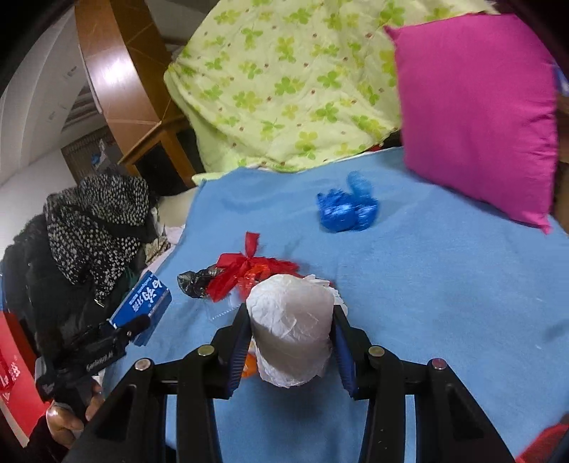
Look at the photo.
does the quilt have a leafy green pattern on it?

yes, it has green leaf-like shapes all over it.

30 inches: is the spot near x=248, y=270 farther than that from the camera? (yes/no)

no

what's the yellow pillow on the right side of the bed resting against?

the pillow on the right is actually bright pink, not yellow.

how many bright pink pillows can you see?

there's one bright pink pillow.

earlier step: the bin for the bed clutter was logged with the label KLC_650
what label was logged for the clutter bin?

KLC_650

